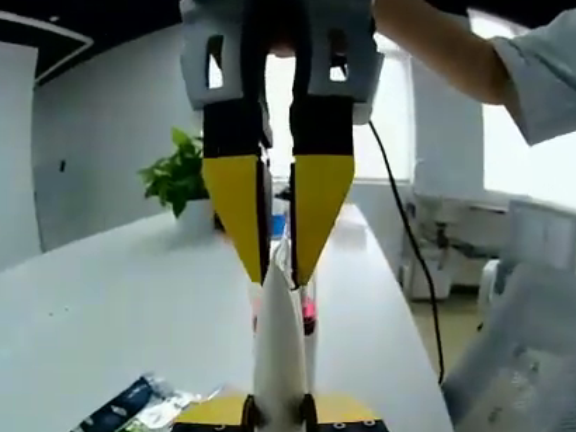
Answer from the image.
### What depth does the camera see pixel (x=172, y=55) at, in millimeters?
2256 mm

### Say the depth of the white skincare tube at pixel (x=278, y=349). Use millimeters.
99 mm

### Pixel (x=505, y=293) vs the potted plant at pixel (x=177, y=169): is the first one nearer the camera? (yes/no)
yes

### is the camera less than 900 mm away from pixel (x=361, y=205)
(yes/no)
no

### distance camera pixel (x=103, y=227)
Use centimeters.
244.9 cm

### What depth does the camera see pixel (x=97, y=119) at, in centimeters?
232.9 cm

